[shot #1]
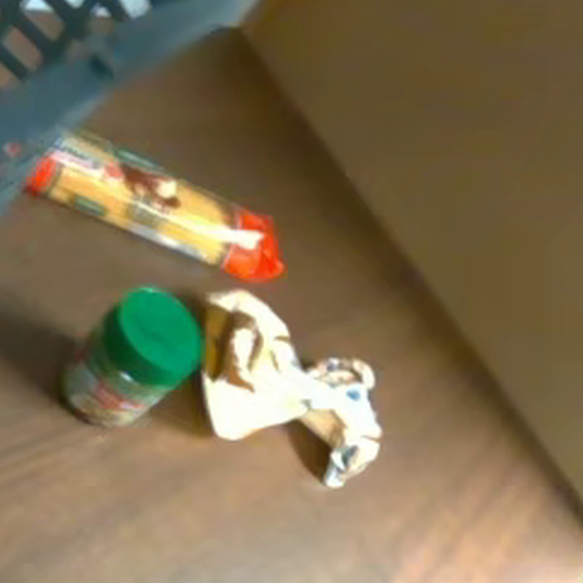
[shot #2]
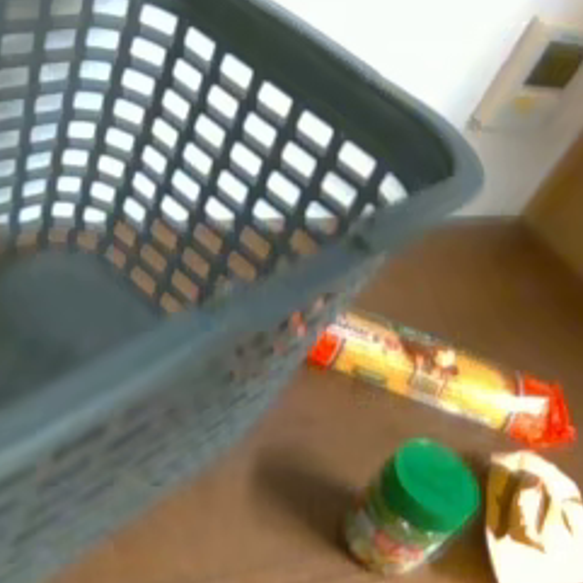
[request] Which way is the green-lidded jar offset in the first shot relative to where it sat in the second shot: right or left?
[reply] left
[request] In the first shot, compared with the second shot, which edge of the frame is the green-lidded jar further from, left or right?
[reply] right
